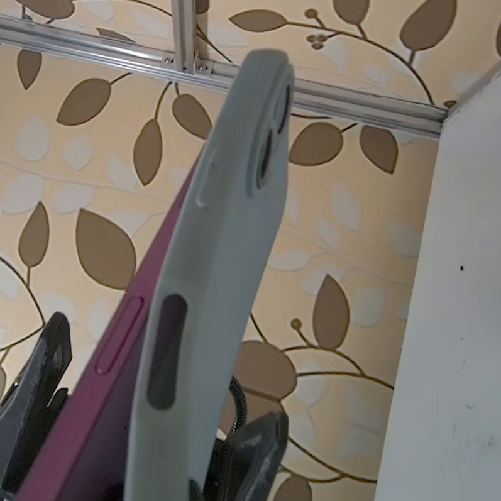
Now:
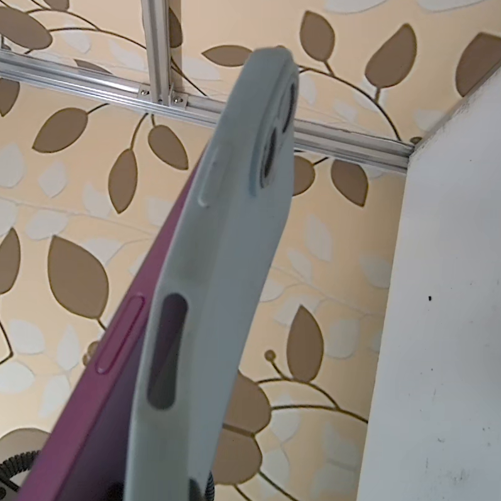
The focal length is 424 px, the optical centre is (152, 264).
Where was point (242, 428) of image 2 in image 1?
[268, 394]
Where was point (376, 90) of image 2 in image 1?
[410, 53]
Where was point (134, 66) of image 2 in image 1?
[158, 34]
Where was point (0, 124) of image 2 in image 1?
[23, 97]
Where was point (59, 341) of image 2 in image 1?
[90, 311]
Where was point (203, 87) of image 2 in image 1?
[229, 53]
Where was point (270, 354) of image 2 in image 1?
[296, 322]
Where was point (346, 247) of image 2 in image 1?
[374, 215]
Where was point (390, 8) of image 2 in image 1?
out of view
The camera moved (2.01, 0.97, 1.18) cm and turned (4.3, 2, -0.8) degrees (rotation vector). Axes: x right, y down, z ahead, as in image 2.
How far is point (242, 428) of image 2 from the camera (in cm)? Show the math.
In image 1: (268, 394)
Lens distortion: small, but non-square pixels can throw off triangulation
Estimated depth ≈ 65.3 cm
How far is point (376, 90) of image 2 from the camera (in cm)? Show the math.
In image 1: (410, 53)
Lens distortion: small, but non-square pixels can throw off triangulation
Estimated depth ≈ 61.2 cm
